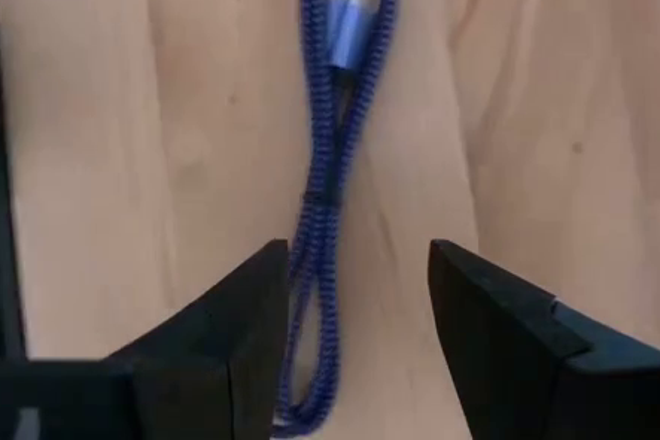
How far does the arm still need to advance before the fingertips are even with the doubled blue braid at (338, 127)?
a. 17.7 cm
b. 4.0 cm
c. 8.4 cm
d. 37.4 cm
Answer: b.
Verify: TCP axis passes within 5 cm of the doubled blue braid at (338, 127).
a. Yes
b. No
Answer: a.
